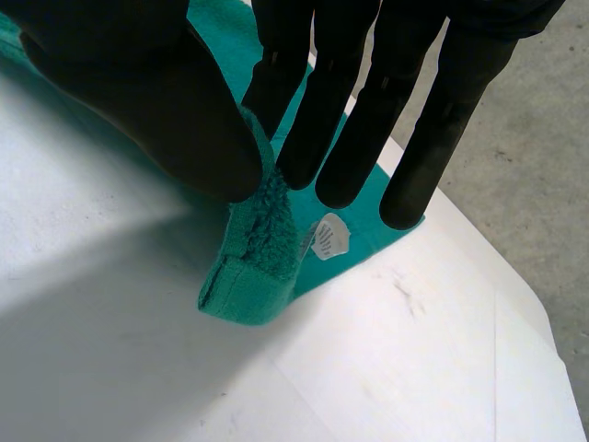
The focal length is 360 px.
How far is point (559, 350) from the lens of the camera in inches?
24.35

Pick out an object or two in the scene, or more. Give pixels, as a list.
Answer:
- small white label (327, 237)

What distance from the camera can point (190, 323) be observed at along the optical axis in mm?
163

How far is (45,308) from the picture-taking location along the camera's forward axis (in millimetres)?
130

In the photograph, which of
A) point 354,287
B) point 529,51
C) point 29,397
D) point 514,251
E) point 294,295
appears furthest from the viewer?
point 514,251

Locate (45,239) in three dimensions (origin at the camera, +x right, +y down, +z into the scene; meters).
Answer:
(-0.099, 0.009, 0.145)

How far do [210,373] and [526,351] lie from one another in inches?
15.34

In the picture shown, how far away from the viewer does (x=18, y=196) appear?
0.150m

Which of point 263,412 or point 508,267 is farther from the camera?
point 508,267

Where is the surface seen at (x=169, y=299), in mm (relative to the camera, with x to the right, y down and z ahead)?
(-55, 37, 164)

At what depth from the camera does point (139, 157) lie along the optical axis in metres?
0.210

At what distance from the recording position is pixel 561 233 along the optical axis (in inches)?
22.46

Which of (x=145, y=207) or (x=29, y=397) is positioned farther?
(x=145, y=207)

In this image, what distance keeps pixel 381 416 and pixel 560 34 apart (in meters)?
0.581

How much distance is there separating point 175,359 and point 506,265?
609 mm

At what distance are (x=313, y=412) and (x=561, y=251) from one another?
58.7cm

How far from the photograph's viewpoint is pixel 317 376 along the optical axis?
0.190 metres

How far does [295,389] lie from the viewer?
17.6 cm
